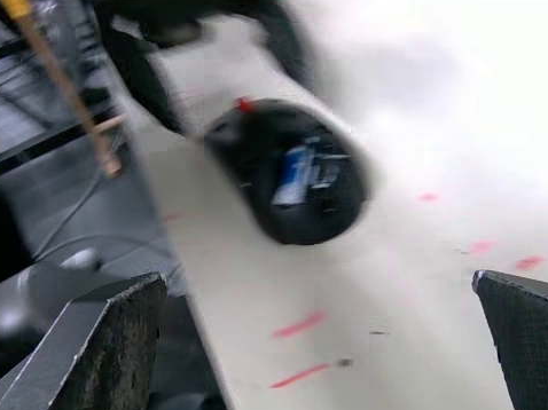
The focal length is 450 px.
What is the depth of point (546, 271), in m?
0.186
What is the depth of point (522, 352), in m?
0.084
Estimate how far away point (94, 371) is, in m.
0.066
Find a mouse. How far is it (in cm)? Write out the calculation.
Location: (298, 174)
Opposite edges: (244, 197), (339, 134)
Span in pixels = sqrt((339 - 244)^2 + (197 - 134)^2) = 114 px
True span: about 5.6 cm
Depth = focal length * true span / span in pixels = 450 * 5.6 / 114 = 22.1 cm
